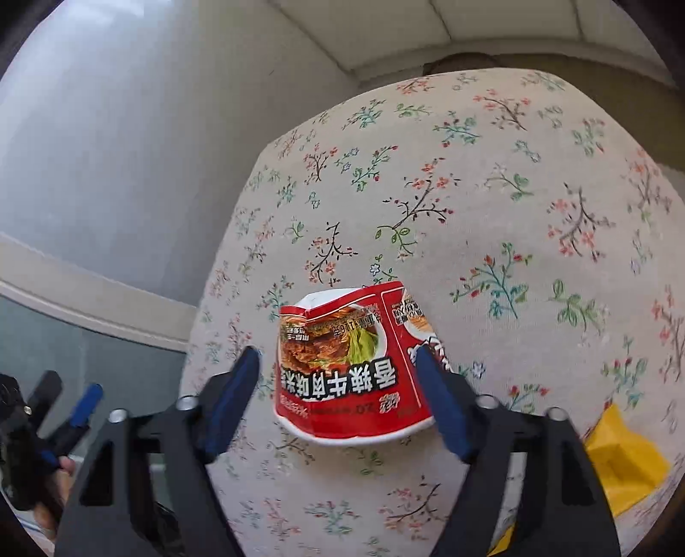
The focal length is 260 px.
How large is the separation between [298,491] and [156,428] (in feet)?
0.590

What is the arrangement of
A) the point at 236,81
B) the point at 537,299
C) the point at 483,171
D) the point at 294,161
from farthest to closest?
the point at 236,81
the point at 294,161
the point at 483,171
the point at 537,299

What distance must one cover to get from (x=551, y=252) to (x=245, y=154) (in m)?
0.605

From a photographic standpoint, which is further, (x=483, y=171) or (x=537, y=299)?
(x=483, y=171)

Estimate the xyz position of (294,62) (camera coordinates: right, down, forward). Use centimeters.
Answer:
(-12.4, -63.5, 55.4)

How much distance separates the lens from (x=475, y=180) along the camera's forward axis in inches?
6.36

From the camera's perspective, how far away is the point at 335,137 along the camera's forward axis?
0.861 feet

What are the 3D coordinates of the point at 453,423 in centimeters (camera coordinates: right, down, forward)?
(3.8, 4.6, 7.2)

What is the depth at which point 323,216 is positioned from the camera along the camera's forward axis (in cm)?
24.4

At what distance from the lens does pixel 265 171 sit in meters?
0.359

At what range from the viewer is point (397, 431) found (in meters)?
0.116

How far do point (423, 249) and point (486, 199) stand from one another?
0.059m

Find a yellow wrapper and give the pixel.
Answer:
(621, 467)

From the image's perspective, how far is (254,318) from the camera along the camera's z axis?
10.88 inches

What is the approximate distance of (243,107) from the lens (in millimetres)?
496

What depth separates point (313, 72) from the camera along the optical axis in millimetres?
612

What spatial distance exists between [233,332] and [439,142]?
292 mm

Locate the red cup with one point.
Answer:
(351, 369)

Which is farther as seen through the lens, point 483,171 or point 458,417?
point 483,171
